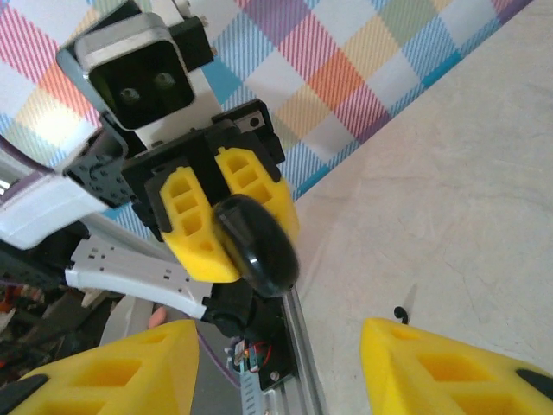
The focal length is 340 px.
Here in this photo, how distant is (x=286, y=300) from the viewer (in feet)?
1.965

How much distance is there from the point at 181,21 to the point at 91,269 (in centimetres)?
37.6

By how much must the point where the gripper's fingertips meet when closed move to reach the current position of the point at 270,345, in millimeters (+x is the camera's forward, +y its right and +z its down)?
(455, -6, 186)

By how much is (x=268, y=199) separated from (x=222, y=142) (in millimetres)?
43

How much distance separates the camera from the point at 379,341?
0.252 ft

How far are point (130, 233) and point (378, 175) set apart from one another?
1.729 ft

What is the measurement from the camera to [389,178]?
590 millimetres

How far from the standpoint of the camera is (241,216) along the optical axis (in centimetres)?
13.3

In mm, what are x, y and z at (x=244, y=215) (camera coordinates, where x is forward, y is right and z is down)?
(133, -11, 3)

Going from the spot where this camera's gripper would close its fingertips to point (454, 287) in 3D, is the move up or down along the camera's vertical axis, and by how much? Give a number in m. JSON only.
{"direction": "down", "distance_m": 0.060}

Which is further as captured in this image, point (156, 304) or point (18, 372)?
point (18, 372)

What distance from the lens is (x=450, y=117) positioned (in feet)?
1.865

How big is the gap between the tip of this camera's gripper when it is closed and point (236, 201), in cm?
6.1

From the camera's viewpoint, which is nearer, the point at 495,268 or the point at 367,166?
the point at 495,268

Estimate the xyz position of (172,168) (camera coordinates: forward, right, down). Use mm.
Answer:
(181, -53, -22)

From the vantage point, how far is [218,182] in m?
0.192

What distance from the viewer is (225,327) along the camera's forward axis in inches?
20.53

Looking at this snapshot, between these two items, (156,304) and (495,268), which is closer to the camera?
(495,268)

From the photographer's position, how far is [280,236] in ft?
0.435

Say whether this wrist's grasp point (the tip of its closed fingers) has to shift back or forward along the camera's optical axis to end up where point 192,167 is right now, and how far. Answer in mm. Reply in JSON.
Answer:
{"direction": "forward", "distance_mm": 98}

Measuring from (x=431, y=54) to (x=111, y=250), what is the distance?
2.257ft

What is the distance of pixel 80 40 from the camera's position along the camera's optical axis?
148 millimetres

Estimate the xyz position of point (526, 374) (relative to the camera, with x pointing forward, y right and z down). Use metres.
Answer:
(0.061, 0.046, 0.030)

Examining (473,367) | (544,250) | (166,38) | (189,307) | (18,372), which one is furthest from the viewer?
(18,372)

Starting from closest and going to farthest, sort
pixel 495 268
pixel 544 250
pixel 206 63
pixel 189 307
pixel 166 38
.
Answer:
pixel 166 38, pixel 206 63, pixel 544 250, pixel 495 268, pixel 189 307

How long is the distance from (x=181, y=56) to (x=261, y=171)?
6.9 cm

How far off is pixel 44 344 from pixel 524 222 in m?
3.868
